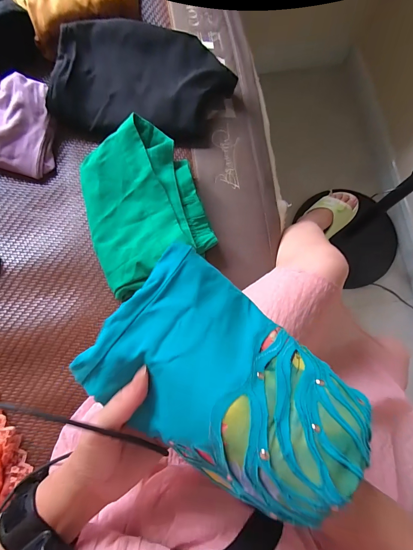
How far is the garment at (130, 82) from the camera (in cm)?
49.6
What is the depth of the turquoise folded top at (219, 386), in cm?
21.3
